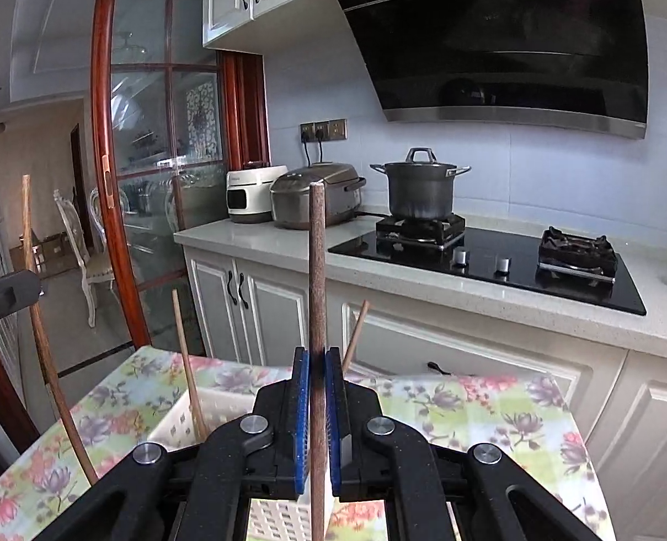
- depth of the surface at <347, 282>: 0.84 meters
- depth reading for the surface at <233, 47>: 1.30 meters
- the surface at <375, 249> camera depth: 0.90 meters
